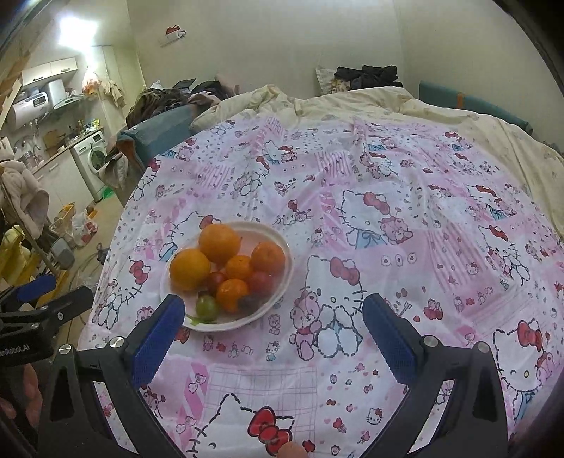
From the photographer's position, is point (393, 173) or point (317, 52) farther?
point (317, 52)

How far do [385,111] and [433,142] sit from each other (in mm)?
555

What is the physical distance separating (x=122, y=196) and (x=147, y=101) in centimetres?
43.8

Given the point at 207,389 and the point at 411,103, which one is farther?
the point at 411,103

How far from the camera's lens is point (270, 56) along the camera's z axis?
1163mm

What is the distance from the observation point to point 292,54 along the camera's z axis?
3.801ft

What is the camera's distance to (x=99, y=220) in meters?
1.62

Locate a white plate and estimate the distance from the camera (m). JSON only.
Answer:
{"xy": [288, 274], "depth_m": 0.266}

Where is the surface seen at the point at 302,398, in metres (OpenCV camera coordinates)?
(0.028, 0.157, 0.164)

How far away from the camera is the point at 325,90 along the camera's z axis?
1257 mm

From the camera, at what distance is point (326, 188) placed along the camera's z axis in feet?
1.40

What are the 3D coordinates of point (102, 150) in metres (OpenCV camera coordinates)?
(-2.165, -1.061, 1.960)

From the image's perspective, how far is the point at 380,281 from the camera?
0.25 meters

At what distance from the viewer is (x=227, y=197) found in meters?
0.46

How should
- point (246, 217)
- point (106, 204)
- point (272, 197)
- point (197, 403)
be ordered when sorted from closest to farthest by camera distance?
1. point (197, 403)
2. point (246, 217)
3. point (272, 197)
4. point (106, 204)

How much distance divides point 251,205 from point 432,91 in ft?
4.58

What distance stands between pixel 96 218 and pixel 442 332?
253.6 cm

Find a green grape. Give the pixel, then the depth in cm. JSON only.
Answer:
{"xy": [207, 305], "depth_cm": 24.5}

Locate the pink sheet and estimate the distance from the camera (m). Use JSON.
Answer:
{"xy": [388, 197], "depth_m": 0.354}

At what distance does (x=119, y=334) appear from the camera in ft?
0.74
